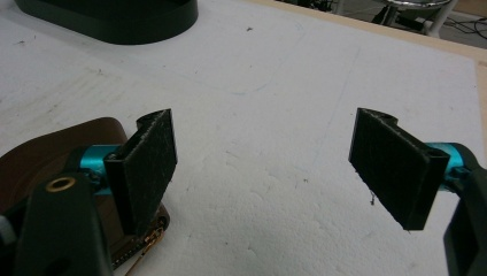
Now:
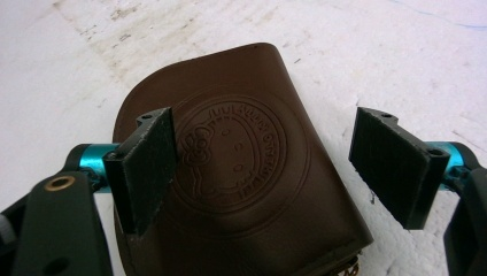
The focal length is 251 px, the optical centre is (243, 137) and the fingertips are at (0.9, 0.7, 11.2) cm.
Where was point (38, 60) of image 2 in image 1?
out of view
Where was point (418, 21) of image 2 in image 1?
[212, 93]
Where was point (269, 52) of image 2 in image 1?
[110, 123]
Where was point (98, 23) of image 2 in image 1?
out of view
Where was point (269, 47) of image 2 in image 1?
[110, 120]
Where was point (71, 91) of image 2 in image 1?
out of view
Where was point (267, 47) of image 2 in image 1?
[108, 120]
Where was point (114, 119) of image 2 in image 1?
out of view
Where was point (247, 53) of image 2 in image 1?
[92, 125]
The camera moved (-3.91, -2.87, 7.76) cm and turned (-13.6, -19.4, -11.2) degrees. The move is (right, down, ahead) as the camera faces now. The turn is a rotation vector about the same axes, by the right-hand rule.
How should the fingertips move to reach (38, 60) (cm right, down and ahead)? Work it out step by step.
In image 1: out of view, so can't triangulate
Depth by eye ~ 18.7 cm
Right of the camera = (x - centre x) * depth / focal length = (38 - 243) * 18.7 / 251 = -15.3 cm
Down from the camera = (y - centre y) * depth / focal length = (60 - 137) * 18.7 / 251 = -5.7 cm
From the fingertips = (right, down, depth) - fingertips = (-15.3, -5.7, 18.7) - (0.9, 0.7, 11.2) = (-16.2, -6.4, 7.5) cm
Is that point where the fingertips would close? no
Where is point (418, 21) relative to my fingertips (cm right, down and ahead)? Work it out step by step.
In image 1: (212, 93)
Lens distortion: small
With the camera's turn undone = (212, 93) rotated by (13.6, 19.4, 11.2) degrees = (315, 29)
Parallax in x = 315 - 418 = -103 px
Pixels from centre = 315 - 243 = 72 px
Depth = (focal length * move right - pixels from centre * move ahead) / parallax = (251 * (-3.91) - 72 * 7.76) / (-103) = (-981.41 - 558.72) / (-103) = -1540.13 / (-103) = 15.0 cm
Right of the camera ~ 10.6 cm
Down from the camera ~ -7.0 cm
From the fingertips = (right, down, depth) - fingertips = (10.6, -7.0, 15.0) - (0.9, 0.7, 11.2) = (9.7, -7.7, 3.8) cm
Is that point where the fingertips would close? no
